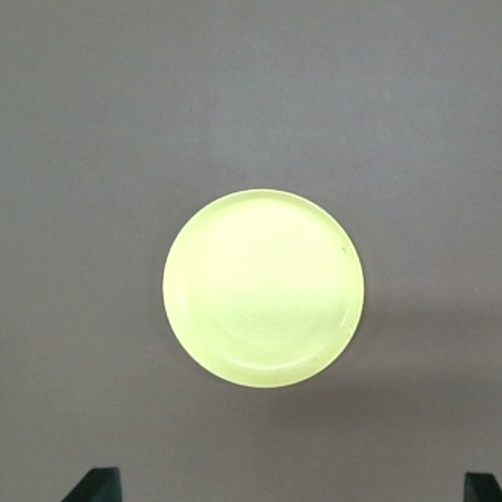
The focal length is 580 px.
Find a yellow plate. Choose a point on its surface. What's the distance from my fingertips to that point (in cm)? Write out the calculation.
Where the fingertips would meet: at (297, 484), depth ≈ 16.4 cm
Yellow plate: at (263, 289), depth ≈ 55.5 cm
Ahead = object depth - fingertip depth = 55.5 - 16.4 = 39.1 cm
Right of the fingertips ≈ -5.8 cm
Down from the fingertips ≈ -4.4 cm
Distance = √(ahead² + right² + down²) = √(39.1² + (-5.8)² + (-4.4)²) = 39.8 cm
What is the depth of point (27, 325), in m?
0.560
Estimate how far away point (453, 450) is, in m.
0.572
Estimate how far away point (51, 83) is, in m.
0.533
